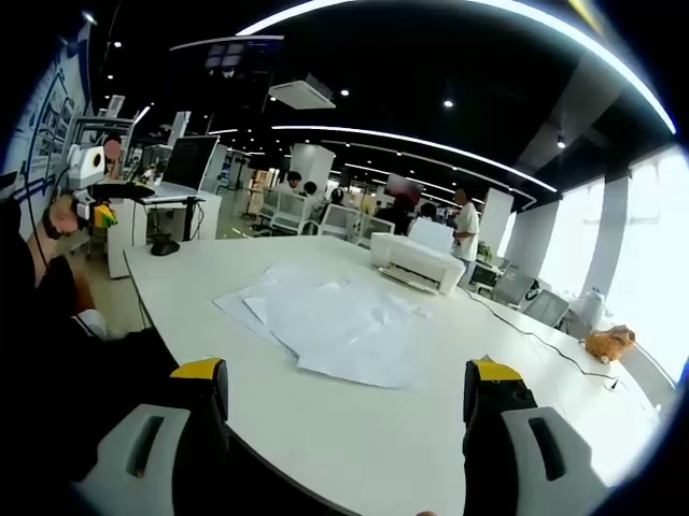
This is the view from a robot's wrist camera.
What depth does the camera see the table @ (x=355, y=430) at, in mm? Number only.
220
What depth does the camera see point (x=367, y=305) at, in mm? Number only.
590
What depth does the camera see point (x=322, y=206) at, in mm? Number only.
3233
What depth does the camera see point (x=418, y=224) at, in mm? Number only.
1173
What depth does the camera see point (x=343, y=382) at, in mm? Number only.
303
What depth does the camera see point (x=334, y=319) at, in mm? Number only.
475
